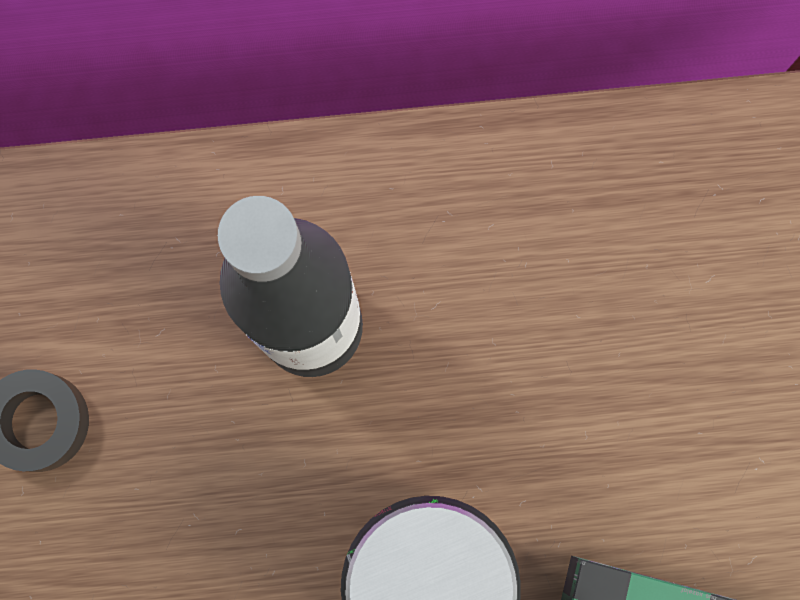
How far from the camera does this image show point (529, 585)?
2.050 feet

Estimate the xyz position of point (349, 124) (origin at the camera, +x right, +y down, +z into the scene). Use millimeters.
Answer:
(-30, -105, 672)

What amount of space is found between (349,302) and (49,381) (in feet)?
0.668

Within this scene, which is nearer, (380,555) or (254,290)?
(254,290)

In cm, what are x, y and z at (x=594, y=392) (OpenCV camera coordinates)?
(11.2, 5.3, 64.3)

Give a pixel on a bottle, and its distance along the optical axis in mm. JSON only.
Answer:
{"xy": [288, 287], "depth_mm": 460}

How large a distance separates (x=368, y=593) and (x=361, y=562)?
1.4cm

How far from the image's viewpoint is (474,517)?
0.506m

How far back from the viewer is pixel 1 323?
65.3 cm

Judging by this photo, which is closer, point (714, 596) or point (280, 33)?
point (714, 596)

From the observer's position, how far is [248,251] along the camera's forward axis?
16.64 inches

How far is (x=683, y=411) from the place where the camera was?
641mm

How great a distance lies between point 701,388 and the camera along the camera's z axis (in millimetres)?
643

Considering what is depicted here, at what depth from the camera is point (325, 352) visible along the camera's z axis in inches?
22.27

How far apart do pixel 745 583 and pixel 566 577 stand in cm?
10.0

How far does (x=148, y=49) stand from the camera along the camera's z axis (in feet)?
2.668

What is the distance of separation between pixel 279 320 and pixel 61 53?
413mm

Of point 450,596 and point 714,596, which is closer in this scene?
point 450,596
